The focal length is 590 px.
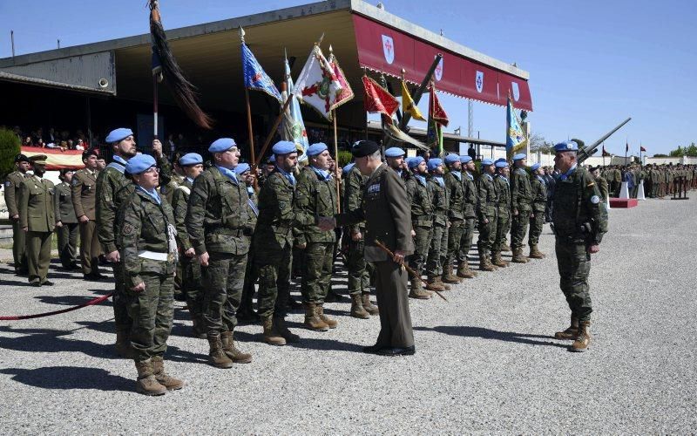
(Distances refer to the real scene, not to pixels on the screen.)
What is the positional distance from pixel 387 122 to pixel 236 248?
24.5ft

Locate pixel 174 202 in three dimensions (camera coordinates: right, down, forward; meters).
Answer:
(-2.08, -0.18, 7.12)

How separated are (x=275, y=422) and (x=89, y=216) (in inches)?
286

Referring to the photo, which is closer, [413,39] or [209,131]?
[413,39]

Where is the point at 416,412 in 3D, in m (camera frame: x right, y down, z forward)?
(0.47, 1.36, 4.15)

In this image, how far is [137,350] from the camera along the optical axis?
4555 millimetres

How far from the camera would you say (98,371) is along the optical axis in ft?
16.8

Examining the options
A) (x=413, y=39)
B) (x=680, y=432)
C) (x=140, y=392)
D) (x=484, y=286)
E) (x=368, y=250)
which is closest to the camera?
(x=680, y=432)

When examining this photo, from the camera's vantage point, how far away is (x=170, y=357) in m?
5.50

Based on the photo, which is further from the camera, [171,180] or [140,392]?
[171,180]

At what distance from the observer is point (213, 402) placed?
4402 mm

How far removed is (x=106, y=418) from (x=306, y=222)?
310cm

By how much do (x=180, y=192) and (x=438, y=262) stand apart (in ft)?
13.2

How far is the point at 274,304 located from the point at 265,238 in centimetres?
69

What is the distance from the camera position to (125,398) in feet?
14.7

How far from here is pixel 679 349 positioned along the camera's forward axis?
5.65m

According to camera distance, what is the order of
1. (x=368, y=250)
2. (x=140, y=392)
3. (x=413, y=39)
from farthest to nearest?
(x=413, y=39) → (x=368, y=250) → (x=140, y=392)

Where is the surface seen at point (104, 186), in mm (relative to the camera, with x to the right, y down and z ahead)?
(-2303, -300, 5605)

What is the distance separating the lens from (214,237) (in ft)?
17.4

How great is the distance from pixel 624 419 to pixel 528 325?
2622mm

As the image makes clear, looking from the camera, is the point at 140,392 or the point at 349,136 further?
the point at 349,136

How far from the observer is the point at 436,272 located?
8.97 m

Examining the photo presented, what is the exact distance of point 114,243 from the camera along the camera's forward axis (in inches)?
209
